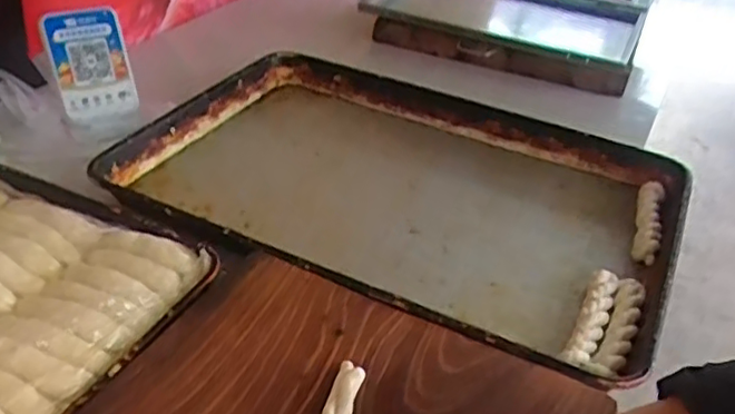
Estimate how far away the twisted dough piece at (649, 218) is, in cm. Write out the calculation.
Opposite edges: (655, 181), (645, 264)
Actual size ~ 9.5 cm
Size in pixels = sqrt((655 - 645)**2 + (264 - 181)**2) = 84 px
Focal length ~ 680 px
Depth = focal length * actual size / size in pixels = 680 * 9.5 / 84 = 76.9 cm
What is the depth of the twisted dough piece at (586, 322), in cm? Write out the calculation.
Opposite edges: (610, 271), (574, 363)
Actual size ~ 9.3 cm
Size in pixels = sqrt((610 - 574)**2 + (363 - 271)**2) = 99 px
Depth = focal length * actual size / size in pixels = 680 * 9.3 / 99 = 63.9 cm
